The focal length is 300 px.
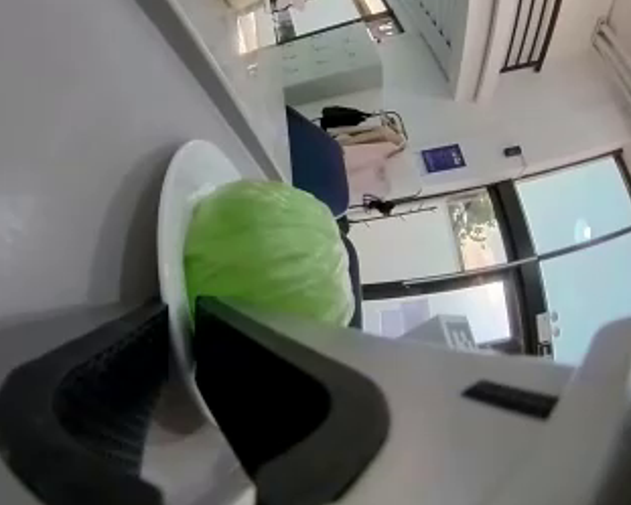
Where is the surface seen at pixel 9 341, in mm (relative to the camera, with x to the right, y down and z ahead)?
(-79, 33, 60)

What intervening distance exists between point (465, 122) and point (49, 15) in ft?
14.507

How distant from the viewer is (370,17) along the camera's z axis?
439.4 cm

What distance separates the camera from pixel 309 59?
3794 millimetres

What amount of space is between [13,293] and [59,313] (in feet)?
0.062

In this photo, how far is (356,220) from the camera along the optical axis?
12.548ft

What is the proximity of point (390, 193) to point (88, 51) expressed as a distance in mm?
3498

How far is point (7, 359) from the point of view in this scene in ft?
0.192

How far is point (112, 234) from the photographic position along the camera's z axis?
10.3 cm

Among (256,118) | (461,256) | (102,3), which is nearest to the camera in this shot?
(102,3)

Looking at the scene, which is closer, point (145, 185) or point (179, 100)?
point (145, 185)

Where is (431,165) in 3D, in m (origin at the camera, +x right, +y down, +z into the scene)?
(1.384, -0.934, 3.703)

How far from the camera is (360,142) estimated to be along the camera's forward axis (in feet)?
10.890

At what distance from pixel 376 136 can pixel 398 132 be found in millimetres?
285

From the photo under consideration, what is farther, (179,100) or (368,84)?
(368,84)

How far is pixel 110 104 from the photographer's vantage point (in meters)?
0.095

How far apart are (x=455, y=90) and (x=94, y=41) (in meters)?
4.428

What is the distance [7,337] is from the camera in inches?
2.35

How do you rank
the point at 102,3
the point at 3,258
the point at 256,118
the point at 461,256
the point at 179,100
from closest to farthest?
1. the point at 3,258
2. the point at 102,3
3. the point at 179,100
4. the point at 256,118
5. the point at 461,256

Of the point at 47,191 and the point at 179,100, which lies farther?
the point at 179,100

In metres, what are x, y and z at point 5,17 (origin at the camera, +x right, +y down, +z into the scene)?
(-0.089, -0.068, 0.041)

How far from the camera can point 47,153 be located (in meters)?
0.068

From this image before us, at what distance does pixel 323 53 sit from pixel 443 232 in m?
2.713
